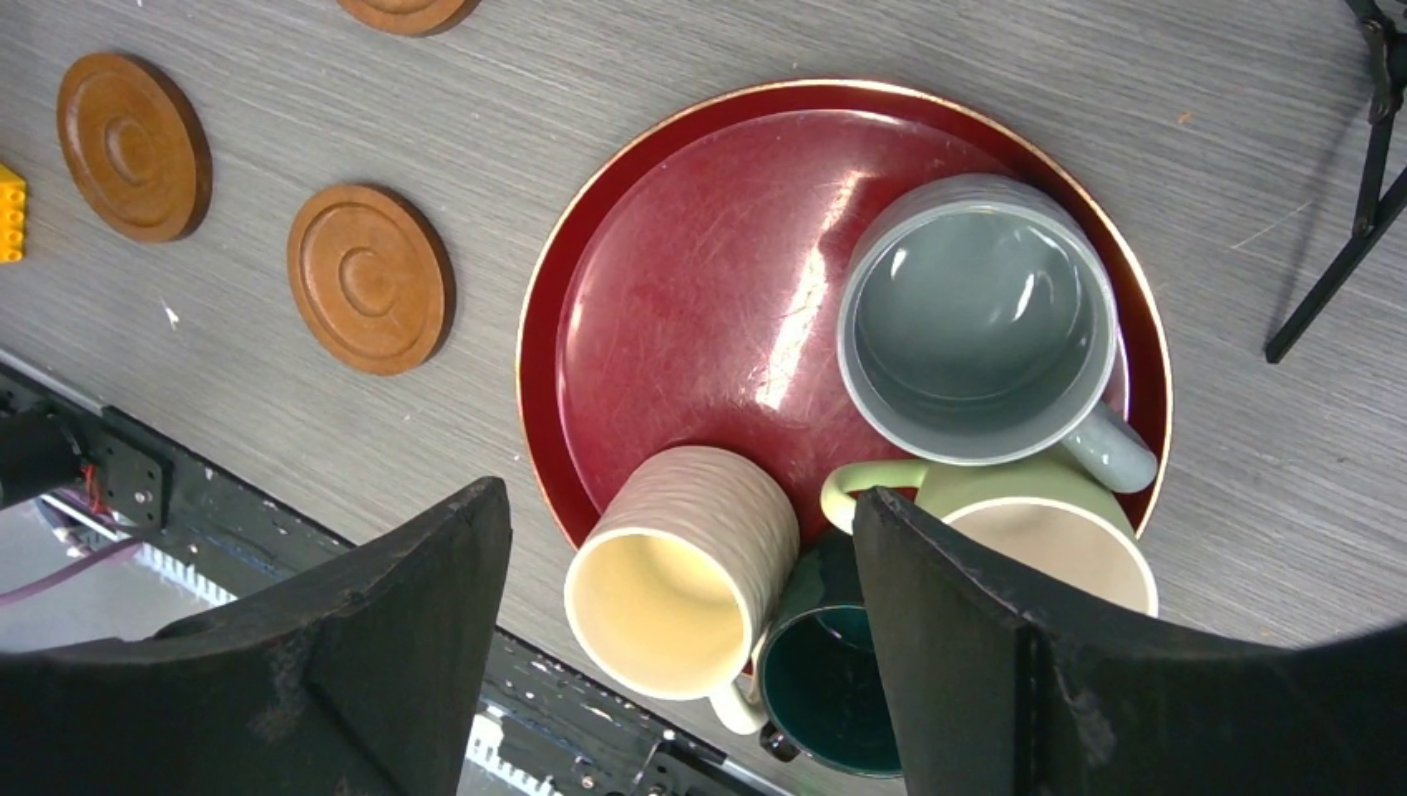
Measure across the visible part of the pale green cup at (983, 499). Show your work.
Actual span ≈ 10.1 cm
Edge pixels: (856, 464), (1133, 541)
Span in the image = √((1133 - 856)² + (541 - 464)²) = 288 px
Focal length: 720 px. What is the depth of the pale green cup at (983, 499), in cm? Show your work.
Depth = focal length · actual span / span in the image = 720 · 10.1 / 288 = 25.2 cm
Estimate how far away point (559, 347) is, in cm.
38.8
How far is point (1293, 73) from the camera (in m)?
0.259
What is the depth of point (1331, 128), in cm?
26.1
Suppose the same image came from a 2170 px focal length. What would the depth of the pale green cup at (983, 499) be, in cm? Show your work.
Depth = focal length · actual span / span in the image = 2170 · 10.1 / 288 = 76.1 cm
